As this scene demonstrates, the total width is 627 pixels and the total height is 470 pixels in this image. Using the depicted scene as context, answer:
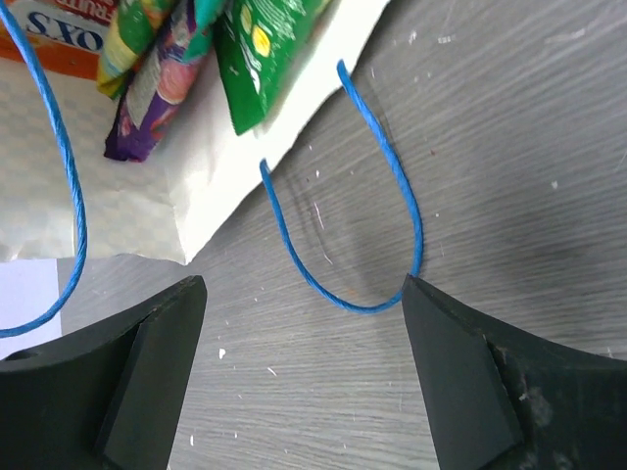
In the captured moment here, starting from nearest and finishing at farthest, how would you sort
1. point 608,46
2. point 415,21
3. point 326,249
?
point 608,46, point 415,21, point 326,249

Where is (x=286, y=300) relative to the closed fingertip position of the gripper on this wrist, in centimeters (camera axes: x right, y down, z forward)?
(-1.2, 2.2, 10.2)

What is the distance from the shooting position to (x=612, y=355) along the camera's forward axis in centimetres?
12.9

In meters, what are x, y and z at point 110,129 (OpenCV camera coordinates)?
(-0.167, -0.093, 0.323)

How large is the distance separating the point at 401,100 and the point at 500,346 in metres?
0.141

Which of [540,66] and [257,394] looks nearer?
[540,66]

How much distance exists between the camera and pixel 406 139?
0.186 m

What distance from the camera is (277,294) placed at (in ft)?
0.847

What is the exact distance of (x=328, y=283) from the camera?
0.224 meters

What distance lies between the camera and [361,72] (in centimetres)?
20.5

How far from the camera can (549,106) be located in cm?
14.2

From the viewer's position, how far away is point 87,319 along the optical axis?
23.62 inches

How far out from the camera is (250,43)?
22.3 centimetres

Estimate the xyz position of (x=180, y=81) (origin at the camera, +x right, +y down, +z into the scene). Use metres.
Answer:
(-0.093, -0.115, 0.278)

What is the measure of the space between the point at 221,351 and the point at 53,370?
0.849ft

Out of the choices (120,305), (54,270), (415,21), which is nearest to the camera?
(415,21)

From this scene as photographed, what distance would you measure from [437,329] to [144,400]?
8.2 cm

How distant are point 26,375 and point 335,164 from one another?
7.23 inches

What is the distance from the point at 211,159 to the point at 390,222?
0.541 ft

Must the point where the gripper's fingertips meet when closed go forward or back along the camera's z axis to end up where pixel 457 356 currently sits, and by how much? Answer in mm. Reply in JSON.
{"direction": "back", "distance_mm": 53}

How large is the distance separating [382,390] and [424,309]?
9.3 cm

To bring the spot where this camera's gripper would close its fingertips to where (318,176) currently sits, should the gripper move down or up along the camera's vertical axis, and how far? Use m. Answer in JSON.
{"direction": "up", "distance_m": 0.055}

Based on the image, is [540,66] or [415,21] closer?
[540,66]

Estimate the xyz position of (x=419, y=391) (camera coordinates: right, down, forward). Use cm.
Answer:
(5.3, 7.2, 18.2)

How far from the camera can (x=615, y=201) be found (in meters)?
0.128

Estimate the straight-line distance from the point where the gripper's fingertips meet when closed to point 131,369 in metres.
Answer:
0.073

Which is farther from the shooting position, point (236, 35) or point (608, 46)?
point (236, 35)
